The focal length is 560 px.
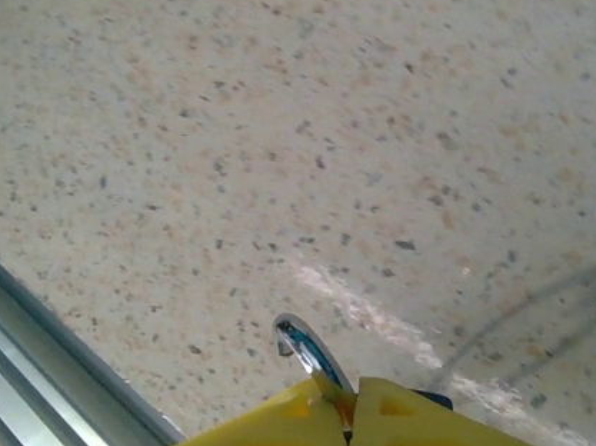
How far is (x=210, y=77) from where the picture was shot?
18.0 cm

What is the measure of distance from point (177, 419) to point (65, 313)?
71mm

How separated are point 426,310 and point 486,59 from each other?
0.064m

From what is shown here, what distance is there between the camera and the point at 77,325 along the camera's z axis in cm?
23.0

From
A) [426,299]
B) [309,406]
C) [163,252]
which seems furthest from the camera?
[163,252]

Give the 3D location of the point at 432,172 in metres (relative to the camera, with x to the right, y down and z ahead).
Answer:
(0.034, -0.013, 0.138)

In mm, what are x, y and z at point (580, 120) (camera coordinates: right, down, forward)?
(62, -22, 117)

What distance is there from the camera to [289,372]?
0.169 m

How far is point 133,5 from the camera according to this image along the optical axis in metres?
0.200

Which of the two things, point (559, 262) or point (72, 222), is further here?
point (72, 222)

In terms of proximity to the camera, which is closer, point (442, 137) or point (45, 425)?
point (442, 137)

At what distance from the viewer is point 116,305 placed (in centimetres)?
21.5

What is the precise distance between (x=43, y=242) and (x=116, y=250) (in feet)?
0.157

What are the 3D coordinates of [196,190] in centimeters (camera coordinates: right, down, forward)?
(-3.3, -1.1, 18.7)

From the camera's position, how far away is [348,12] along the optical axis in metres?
0.150

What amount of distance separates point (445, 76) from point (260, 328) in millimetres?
92

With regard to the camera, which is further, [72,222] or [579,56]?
[72,222]

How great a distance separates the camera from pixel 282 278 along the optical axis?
168mm

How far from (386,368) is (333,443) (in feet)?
0.271

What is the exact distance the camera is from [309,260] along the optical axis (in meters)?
0.162

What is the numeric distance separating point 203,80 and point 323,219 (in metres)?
0.063

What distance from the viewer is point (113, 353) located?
8.55 inches

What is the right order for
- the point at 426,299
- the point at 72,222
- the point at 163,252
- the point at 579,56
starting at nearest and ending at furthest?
the point at 579,56
the point at 426,299
the point at 163,252
the point at 72,222
